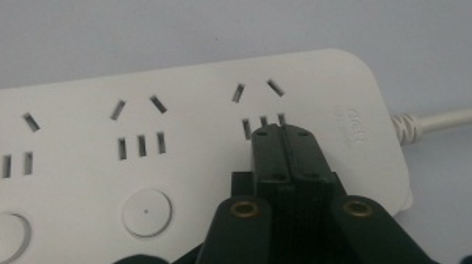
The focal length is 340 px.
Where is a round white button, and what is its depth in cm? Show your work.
Location: (146, 208)
Edges: (122, 213), (171, 213)
Span in pixels = 171 - 122 = 49 px
Real span ≈ 1.4 cm
Depth = focal length · real span / span in pixels = 340 · 1.4 / 49 = 9.7 cm
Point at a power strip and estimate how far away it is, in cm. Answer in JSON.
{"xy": [71, 172], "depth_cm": 10.6}
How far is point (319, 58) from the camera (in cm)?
12.8
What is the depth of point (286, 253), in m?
0.075
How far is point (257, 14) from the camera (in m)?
0.173
